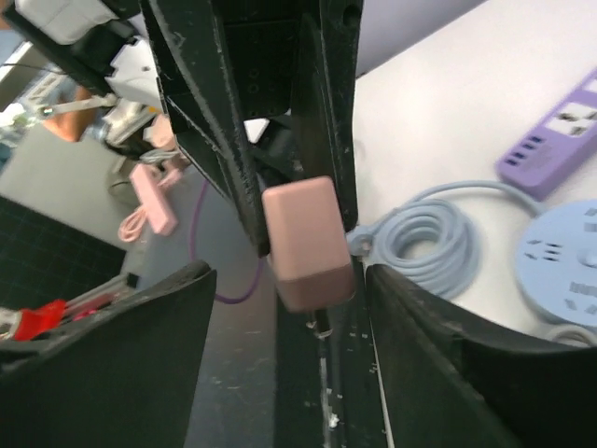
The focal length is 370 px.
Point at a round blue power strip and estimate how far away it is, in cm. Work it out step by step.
Position in the image: (556, 252)
Opposite edges: (555, 208), (555, 322)
Apparent size = 322 - 208 = 114 px
True size ≈ 9.8 cm
Depth = focal length · true size / apparent size = 370 · 9.8 / 114 = 31.8 cm
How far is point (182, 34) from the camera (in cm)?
11.7
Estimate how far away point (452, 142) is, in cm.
45.2
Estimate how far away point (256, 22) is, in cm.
13.4
